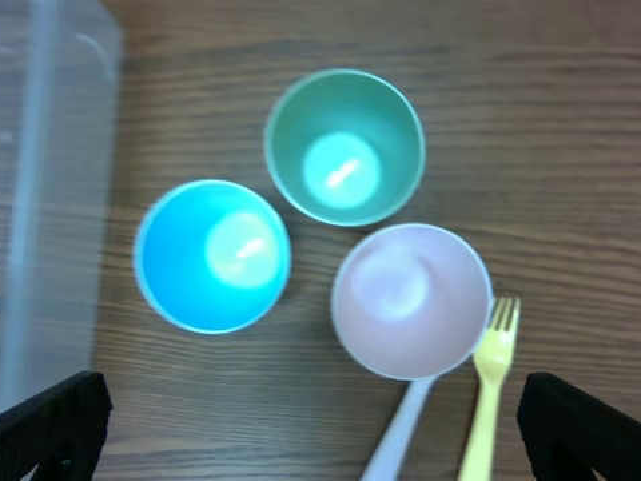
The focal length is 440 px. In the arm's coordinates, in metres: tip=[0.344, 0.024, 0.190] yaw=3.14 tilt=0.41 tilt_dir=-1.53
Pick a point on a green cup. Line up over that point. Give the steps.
Green cup: at (345, 132)
Spot straight below the gripper: (314, 284)
Offset right in the image ≈ 0.020 m
Offset up in the image ≈ 0.102 m
Image right, in the arm's axes = (cos(yaw), sin(yaw)) = (cos(3.14), sin(3.14)) = (-1.000, 0.002)
Image up, in the arm's axes = (-sin(yaw), cos(yaw)) = (-0.002, -1.000)
Move = offset right · image right + offset up · image up = 0.020 · (-1.000, 0.002) + 0.102 · (-0.002, -1.000) = (-0.020, -0.102) m
Goal = tip + move = (0.344, 0.024) + (-0.020, -0.102) = (0.324, -0.078) m
Length of the move = √((-0.020)² + (-0.102)²) = 0.104 m
Already lined up (within 0.02 m)? 0.104 ≥ 0.02, so no
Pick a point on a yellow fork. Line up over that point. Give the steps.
Yellow fork: at (493, 354)
Spot straight below the gripper: (314, 284)
Offset right in the image ≈ 0.117 m
Offset up in the image ≈ -0.044 m
Image right, in the arm's axes = (cos(yaw), sin(yaw)) = (cos(3.14), sin(3.14)) = (-1.000, 0.002)
Image up, in the arm's axes = (-sin(yaw), cos(yaw)) = (-0.002, -1.000)
Move = offset right · image right + offset up · image up = 0.117 · (-1.000, 0.002) + (-0.044) · (-0.002, -1.000) = (-0.117, 0.044) m
Goal = tip + move = (0.344, 0.024) + (-0.117, 0.044) = (0.227, 0.068) m
Length of the move = √((-0.117)² + 0.044²) = 0.125 m
Already lined up (within 0.02 m)? 0.125 ≥ 0.02, so no
